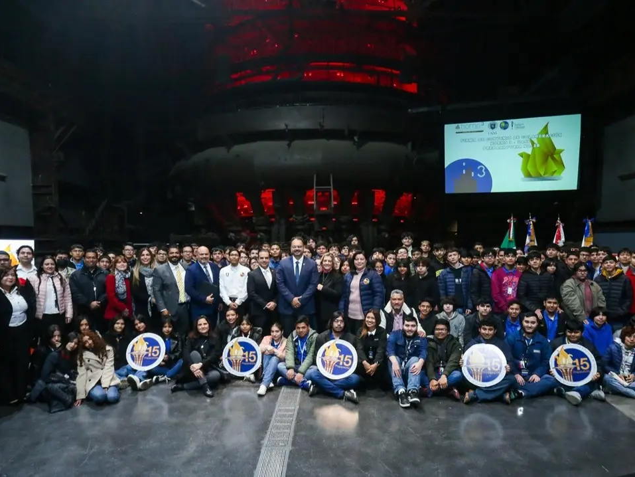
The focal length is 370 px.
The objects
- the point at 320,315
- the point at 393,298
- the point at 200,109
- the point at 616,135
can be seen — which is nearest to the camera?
the point at 393,298

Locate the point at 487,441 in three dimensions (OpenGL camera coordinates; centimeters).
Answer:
(201, -240, -423)

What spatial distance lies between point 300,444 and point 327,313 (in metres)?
3.15

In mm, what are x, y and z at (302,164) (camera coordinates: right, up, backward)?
(-609, 3078, -15295)

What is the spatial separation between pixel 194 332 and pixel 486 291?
5408mm

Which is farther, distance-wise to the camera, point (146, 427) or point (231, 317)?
point (231, 317)

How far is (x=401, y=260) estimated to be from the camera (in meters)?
7.23

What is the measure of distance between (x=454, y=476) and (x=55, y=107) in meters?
17.2

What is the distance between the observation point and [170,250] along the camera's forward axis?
23.6ft

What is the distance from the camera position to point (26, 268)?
6104 mm

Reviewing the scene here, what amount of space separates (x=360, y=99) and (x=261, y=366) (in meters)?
13.2

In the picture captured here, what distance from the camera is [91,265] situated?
7.02 m

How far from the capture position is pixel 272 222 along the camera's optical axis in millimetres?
16440

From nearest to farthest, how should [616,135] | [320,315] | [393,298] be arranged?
[393,298], [320,315], [616,135]

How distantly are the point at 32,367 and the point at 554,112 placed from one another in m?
15.7

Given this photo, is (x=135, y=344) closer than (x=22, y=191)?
Yes

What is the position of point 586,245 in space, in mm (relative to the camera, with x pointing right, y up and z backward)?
(8947, -229, -11700)

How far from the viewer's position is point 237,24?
53.4 ft

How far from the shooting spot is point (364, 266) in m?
6.89

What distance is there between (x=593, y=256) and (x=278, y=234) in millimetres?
11422

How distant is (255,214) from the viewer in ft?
55.2

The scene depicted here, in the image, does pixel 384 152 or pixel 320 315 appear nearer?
pixel 320 315

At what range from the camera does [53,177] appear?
14677 millimetres
